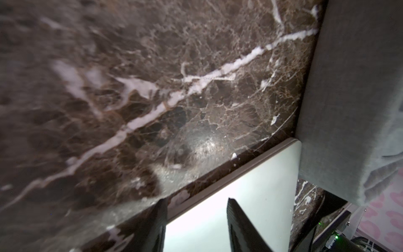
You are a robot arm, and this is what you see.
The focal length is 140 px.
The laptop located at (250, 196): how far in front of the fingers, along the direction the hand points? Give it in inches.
1.4 inches.

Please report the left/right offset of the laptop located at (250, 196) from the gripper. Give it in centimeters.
5.5 centimeters right.

